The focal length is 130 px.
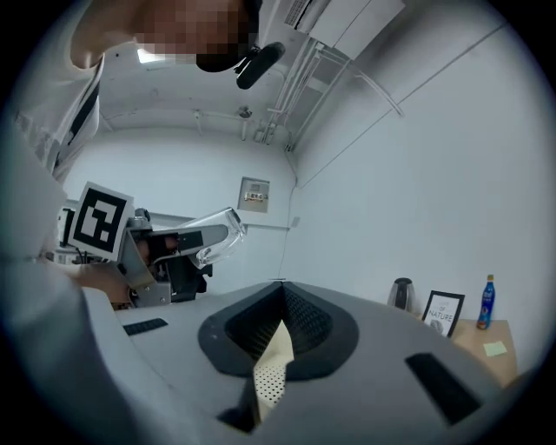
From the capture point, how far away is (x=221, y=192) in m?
1.801

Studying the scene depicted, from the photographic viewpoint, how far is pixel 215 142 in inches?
74.25

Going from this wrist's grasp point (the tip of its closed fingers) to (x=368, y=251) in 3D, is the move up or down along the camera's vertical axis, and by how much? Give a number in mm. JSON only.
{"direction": "down", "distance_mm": 179}

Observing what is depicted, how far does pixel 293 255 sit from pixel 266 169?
1433mm

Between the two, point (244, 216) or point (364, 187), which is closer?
point (364, 187)

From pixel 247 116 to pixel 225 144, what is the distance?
0.689 m

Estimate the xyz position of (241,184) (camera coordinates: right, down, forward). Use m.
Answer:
(-0.604, -0.528, 1.911)

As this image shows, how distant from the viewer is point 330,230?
1279 millimetres

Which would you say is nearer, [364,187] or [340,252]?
[364,187]

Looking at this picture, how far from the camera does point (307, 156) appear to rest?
6.181 feet

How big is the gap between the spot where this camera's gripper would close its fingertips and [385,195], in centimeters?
100.2

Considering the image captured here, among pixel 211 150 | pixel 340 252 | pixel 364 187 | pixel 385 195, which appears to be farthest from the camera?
pixel 211 150

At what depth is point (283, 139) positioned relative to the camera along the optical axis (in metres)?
2.131

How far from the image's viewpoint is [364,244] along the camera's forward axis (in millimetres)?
886

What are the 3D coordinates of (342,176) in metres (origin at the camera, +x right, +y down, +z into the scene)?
(0.599, -0.424, 1.182)

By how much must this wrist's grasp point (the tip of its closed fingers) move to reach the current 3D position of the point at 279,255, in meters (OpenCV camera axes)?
(-0.019, 0.478, 1.826)

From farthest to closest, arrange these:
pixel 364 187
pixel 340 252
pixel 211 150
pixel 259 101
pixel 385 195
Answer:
pixel 211 150 > pixel 259 101 > pixel 340 252 > pixel 364 187 > pixel 385 195

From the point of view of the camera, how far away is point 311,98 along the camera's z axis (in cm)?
142.2

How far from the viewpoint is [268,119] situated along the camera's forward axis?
1762mm

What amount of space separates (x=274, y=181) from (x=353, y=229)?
1473mm

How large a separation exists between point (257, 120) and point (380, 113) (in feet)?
5.616

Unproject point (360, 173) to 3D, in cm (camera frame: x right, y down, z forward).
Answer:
(66.9, -38.7, 97.5)

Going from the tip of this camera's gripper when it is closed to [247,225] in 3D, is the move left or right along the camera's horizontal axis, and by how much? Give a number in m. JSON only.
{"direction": "left", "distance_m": 0.482}

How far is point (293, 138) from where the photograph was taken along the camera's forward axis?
2.078 m

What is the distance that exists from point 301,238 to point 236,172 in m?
1.398

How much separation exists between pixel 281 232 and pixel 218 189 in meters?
1.136

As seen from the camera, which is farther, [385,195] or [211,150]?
[211,150]
